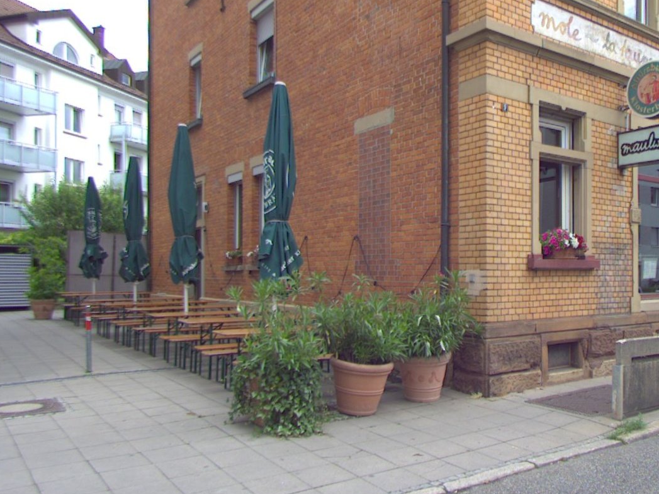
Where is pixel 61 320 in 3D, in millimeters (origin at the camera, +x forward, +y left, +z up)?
(18271, 7120, -1949)

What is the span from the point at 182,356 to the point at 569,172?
6887mm

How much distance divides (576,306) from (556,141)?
239cm

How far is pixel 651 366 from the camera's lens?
6.26m

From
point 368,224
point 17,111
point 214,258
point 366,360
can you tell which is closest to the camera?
point 366,360

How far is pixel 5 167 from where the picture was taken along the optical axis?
3745cm

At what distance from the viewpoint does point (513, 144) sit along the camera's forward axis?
7697mm

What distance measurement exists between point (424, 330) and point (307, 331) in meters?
1.51

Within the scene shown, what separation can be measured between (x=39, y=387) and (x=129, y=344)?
3972 mm

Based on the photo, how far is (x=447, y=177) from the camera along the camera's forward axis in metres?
7.93

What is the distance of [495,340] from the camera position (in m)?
7.39

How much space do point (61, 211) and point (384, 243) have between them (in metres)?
20.3

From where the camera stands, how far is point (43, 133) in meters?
40.0

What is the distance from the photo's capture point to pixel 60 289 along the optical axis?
1959 centimetres

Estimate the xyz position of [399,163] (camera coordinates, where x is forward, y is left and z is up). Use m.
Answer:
(9.12, -1.03, 1.18)

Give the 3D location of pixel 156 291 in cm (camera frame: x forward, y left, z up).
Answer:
(1768, 452, -116)

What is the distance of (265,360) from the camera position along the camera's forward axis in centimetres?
605

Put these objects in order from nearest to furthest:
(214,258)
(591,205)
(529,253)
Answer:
(529,253), (591,205), (214,258)

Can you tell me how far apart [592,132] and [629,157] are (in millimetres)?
750

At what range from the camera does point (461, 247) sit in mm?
7878

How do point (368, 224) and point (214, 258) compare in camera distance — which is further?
point (214, 258)

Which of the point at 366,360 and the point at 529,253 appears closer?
the point at 366,360

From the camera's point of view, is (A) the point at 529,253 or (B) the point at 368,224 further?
(B) the point at 368,224
